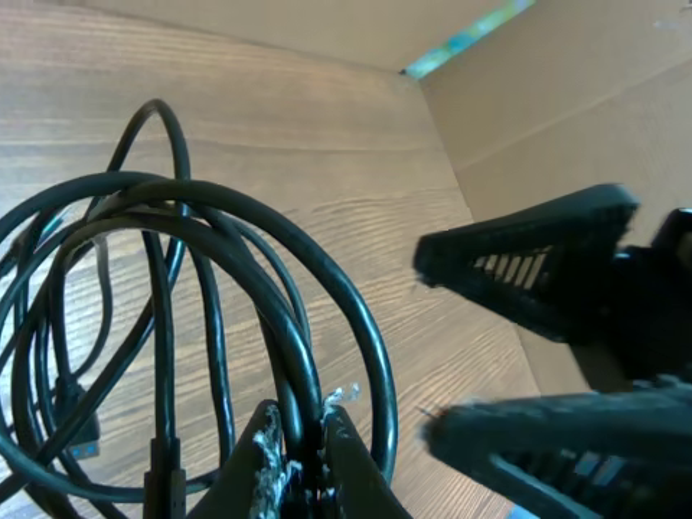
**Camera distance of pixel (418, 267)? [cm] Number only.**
18.6

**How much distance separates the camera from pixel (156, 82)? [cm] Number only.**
52.3

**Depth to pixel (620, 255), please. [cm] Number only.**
18.7

